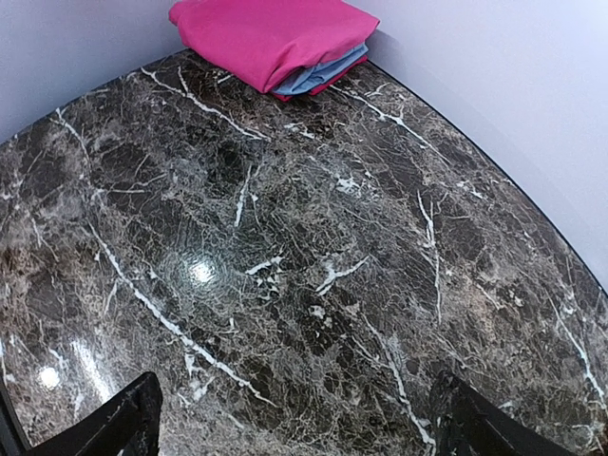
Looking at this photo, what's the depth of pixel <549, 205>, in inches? Judging by eye, pixel <549, 205> is 16 inches from the camera.
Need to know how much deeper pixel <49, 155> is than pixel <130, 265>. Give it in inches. The distance from the camera to pixel <49, 155> minus the distance to pixel <130, 265> comes out to 2 inches.
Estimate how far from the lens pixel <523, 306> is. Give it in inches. The distance between the lens and pixel <523, 306> is 13 inches.
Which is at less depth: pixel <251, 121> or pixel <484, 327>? Of pixel <251, 121> and pixel <484, 327>, the shallower in depth is pixel <484, 327>.
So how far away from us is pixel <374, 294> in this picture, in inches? The depth of pixel <374, 294> is 13 inches.
